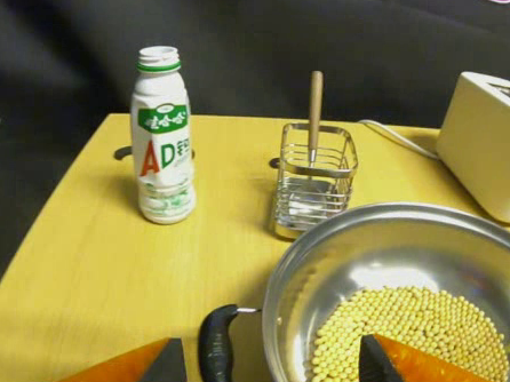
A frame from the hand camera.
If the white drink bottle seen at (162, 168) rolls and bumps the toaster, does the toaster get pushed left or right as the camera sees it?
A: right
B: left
A
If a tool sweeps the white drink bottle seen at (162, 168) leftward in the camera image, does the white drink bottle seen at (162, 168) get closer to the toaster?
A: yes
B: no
B
